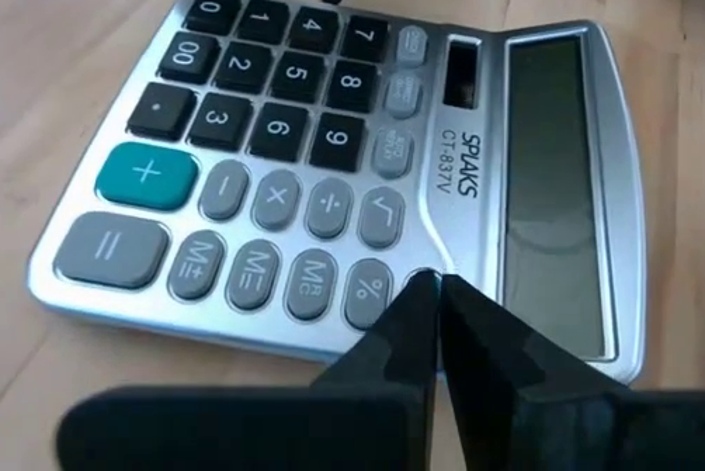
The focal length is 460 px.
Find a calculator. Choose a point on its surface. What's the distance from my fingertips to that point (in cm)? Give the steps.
Where the fingertips would meet: pixel (440, 295), depth ~ 10.9 cm
Calculator: pixel (357, 176), depth ~ 12.5 cm
Ahead = object depth - fingertip depth = 12.5 - 10.9 = 1.6 cm
Right of the fingertips ~ -2.1 cm
Down from the fingertips ~ -3.0 cm
Total distance = sqrt(ahead**2 + right**2 + down**2) = sqrt(1.6**2 + (-2.1)**2 + (-3.0)**2) = 4.0 cm
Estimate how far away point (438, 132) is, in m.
0.14
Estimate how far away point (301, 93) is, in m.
0.13
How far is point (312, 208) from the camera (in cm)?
11.7
